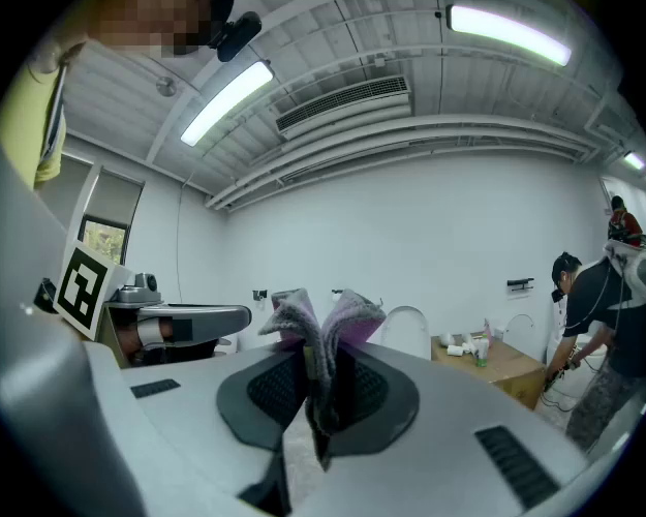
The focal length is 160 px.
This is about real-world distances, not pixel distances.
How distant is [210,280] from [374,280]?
2486 millimetres

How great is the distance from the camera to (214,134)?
53.94 inches

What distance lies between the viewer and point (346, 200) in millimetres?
1701

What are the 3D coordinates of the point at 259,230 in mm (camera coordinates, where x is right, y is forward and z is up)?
(-933, 2206, 423)

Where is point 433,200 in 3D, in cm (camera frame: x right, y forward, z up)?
(109.5, 131.3, 58.2)

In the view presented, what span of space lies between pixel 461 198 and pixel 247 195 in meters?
3.008

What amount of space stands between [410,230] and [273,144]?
1.907 metres

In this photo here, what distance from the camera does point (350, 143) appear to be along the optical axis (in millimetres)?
1383

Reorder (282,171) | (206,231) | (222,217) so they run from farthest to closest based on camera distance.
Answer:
(222,217), (206,231), (282,171)

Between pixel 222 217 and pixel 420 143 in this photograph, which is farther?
pixel 222 217

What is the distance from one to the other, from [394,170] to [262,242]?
1.930 meters

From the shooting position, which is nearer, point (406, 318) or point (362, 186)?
point (406, 318)

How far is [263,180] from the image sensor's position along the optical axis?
1.853 m

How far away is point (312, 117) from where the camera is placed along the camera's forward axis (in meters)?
1.147

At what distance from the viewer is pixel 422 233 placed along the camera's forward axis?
1.326 m

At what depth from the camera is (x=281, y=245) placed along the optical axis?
6.503ft

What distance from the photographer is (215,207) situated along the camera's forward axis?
233.0cm

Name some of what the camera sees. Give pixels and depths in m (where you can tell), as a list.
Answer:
- lid (404,328): 1.034 m
- cloth (321,330)
